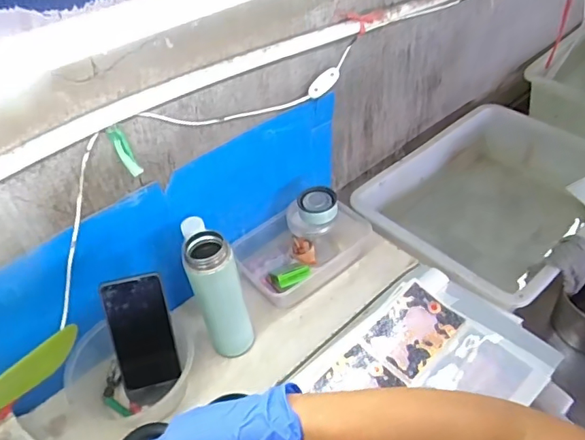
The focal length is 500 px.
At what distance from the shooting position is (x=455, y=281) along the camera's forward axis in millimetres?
828

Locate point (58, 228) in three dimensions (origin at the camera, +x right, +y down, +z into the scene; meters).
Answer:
(-0.276, 0.010, 0.586)

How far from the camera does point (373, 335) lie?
0.746 meters

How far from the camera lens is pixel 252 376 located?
2.320 feet

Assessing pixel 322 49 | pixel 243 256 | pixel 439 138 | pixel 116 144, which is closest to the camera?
pixel 116 144

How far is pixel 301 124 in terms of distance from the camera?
0.800 metres

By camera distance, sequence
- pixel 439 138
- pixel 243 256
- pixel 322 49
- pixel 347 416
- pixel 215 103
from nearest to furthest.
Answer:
pixel 347 416, pixel 215 103, pixel 322 49, pixel 243 256, pixel 439 138

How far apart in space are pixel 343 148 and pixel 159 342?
508mm

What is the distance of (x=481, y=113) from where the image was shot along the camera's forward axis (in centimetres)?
127.6

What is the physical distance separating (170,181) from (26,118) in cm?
20.3

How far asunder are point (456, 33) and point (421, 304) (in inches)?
23.79

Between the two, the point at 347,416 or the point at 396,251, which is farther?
the point at 396,251

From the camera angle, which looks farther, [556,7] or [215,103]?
[556,7]

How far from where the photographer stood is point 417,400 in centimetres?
34.3

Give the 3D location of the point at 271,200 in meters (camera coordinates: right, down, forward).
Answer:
(-0.035, -0.033, 0.847)

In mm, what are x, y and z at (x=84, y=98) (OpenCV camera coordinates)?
(-226, -132, 541)

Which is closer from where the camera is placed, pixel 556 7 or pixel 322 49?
pixel 322 49

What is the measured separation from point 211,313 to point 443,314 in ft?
1.176

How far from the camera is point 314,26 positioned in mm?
723

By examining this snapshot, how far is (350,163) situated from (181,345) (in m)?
0.511

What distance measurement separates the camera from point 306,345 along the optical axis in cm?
73.9

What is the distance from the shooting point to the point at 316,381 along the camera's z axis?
2.283 ft

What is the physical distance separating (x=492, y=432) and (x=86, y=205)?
498 millimetres
